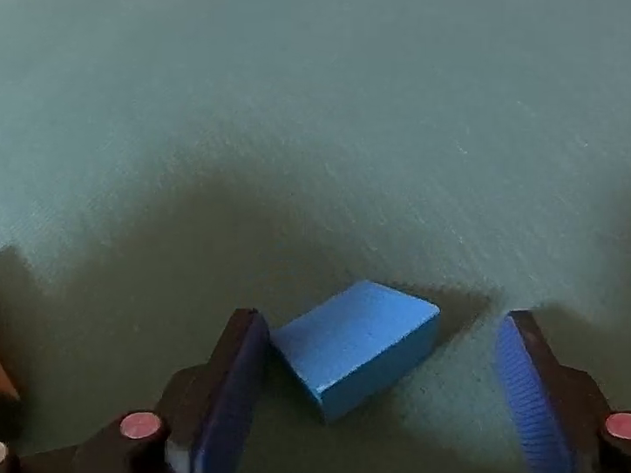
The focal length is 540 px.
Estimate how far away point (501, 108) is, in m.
0.18
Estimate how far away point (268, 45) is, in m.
0.20
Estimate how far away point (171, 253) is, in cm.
14.1
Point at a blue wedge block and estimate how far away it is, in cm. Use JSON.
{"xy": [357, 347], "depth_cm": 10.8}
